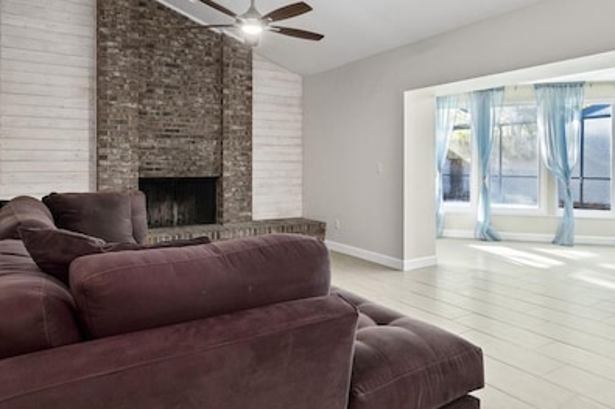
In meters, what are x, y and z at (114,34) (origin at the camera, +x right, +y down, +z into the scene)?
(-2.40, -2.11, 5.29)

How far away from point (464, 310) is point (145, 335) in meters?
3.38

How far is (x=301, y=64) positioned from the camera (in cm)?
635

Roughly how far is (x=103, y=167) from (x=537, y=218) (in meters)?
6.57

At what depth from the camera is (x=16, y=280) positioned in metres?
1.11

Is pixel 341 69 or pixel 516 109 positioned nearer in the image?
pixel 341 69

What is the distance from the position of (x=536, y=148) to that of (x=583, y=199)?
42.1 inches

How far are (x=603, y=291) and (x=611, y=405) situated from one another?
245 centimetres

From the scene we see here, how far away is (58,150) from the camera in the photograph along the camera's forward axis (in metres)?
5.15

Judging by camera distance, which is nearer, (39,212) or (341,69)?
(39,212)

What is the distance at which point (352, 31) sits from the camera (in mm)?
4972

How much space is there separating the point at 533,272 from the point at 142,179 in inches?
195

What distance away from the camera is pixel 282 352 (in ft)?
4.02

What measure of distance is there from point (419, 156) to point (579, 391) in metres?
3.19

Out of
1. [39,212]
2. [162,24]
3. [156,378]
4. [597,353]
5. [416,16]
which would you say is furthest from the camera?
[162,24]

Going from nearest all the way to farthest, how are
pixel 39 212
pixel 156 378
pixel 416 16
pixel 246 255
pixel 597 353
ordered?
pixel 156 378 < pixel 246 255 < pixel 39 212 < pixel 597 353 < pixel 416 16

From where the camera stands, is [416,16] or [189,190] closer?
[416,16]

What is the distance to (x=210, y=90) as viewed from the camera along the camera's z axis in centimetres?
615

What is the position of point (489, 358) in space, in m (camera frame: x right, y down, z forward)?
(1.17, 0.98, 2.98)

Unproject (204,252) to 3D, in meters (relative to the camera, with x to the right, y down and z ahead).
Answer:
(-0.29, 0.13, 1.28)

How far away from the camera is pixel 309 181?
22.6 feet

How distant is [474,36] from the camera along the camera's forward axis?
4234mm

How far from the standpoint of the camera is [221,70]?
241 inches
